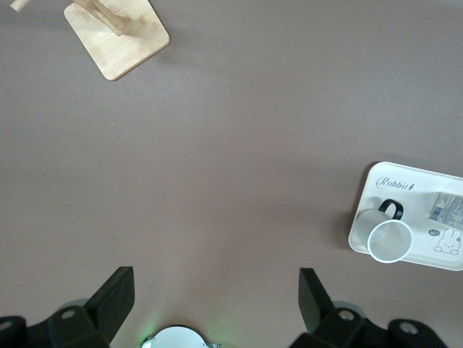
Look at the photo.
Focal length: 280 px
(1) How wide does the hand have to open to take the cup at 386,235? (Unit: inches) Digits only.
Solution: 3.6
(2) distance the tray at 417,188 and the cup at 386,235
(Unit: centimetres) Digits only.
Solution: 12.9
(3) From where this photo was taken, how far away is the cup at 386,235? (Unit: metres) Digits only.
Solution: 0.644
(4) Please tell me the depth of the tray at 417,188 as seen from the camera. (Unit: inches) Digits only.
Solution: 25.1
